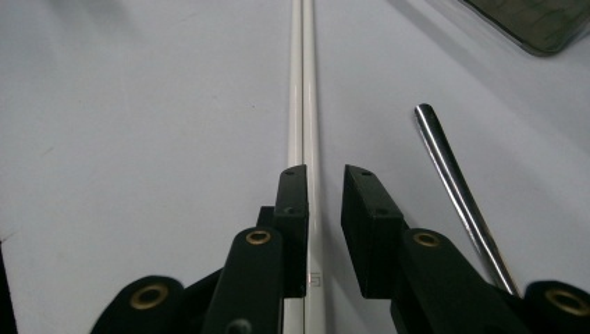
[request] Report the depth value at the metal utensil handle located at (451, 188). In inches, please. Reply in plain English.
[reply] The camera is 4.9 inches from the metal utensil handle located at (451, 188).
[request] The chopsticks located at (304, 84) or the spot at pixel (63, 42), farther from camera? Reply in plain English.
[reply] The spot at pixel (63, 42) sits farther back.
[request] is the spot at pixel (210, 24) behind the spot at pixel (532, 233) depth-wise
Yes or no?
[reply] Yes
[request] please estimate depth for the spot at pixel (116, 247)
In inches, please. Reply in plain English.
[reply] Its depth is about 5.1 inches.
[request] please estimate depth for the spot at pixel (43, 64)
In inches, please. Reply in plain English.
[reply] The camera is 7.1 inches from the spot at pixel (43, 64).
